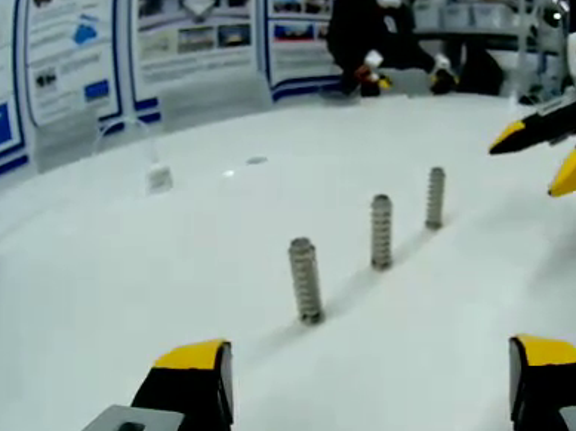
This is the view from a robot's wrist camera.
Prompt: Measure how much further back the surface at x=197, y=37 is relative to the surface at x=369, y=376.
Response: 166.9 cm

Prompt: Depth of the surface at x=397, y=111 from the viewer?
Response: 90.2 cm

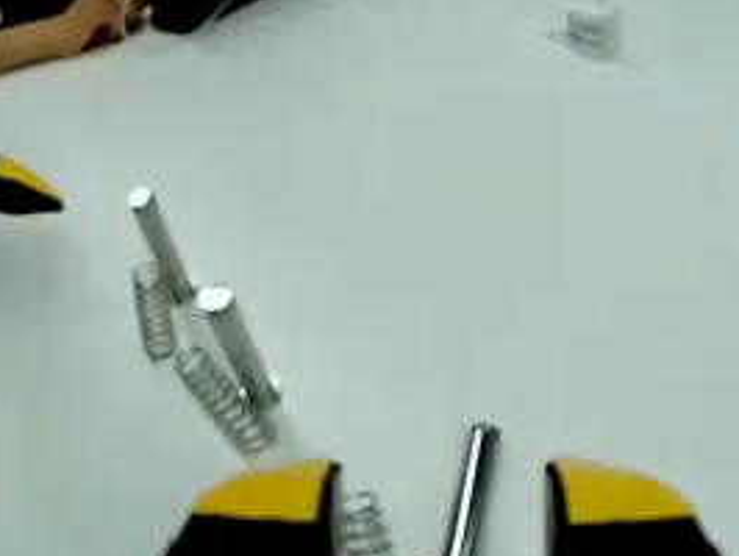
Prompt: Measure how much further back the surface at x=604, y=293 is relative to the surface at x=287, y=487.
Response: 13.9 cm

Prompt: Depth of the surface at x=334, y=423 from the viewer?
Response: 21.4 cm

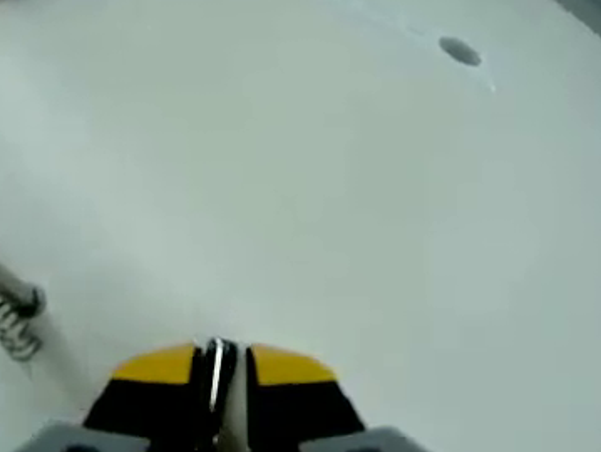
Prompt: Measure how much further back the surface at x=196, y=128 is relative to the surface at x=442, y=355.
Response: 4.0 cm

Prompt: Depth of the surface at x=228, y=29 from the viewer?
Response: 22.9 cm

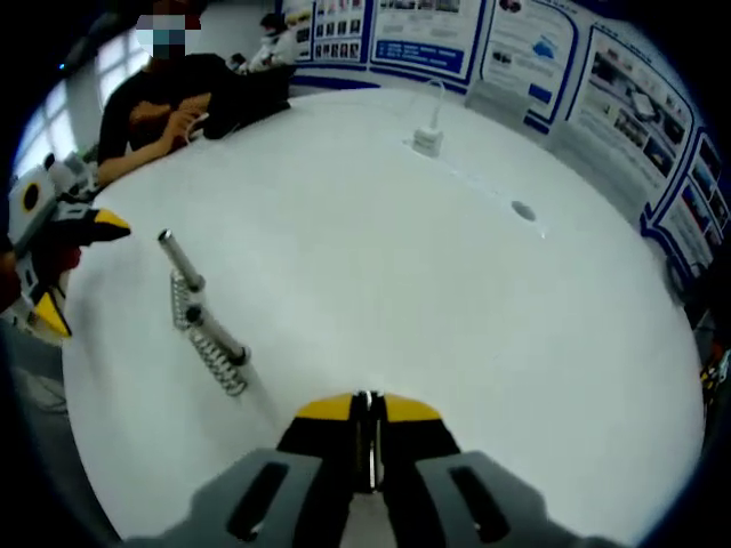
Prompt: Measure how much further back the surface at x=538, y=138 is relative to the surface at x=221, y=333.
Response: 111.6 cm

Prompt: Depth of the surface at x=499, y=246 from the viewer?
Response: 21.4 cm

